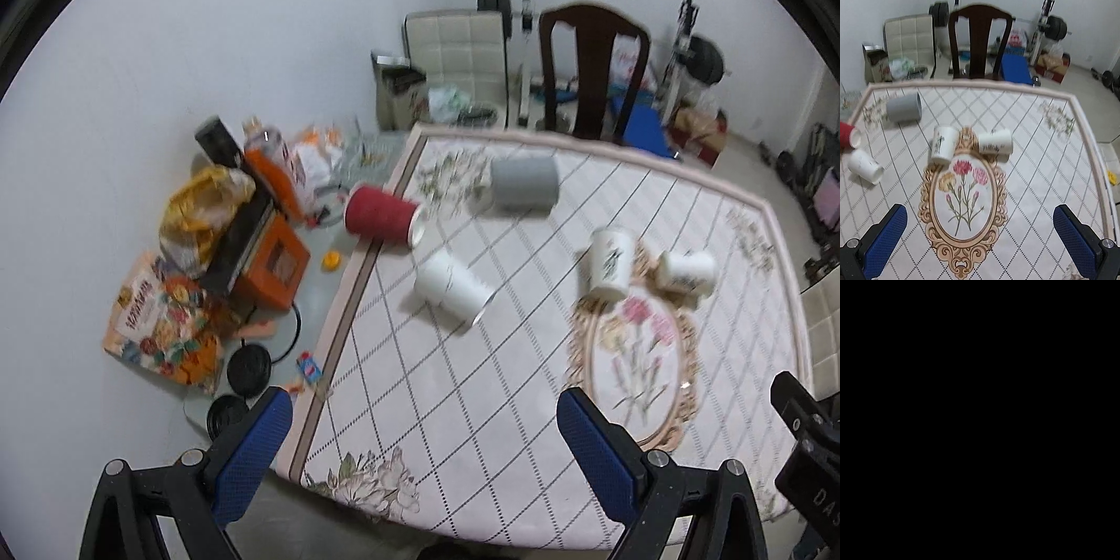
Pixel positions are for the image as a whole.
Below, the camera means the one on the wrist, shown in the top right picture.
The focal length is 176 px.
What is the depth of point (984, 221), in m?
0.398
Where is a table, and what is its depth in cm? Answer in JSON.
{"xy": [1038, 190], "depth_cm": 45.0}
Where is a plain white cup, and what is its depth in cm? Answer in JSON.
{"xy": [865, 166], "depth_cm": 37.8}
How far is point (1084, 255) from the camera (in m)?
0.065
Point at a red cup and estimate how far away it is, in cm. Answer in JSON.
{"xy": [841, 134], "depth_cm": 41.0}
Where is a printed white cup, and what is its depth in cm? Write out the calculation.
Position in the image: (944, 146)
Opposite edges: (931, 142), (955, 147)
Apparent size = √((955 − 931)² + (147 − 142)²) = 25 px
Real size ≈ 6.3 cm
Distance from the camera = focal length × real size / apparent size = 176 × 6.3 / 25 = 44.4 cm
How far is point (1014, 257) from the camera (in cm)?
35.7
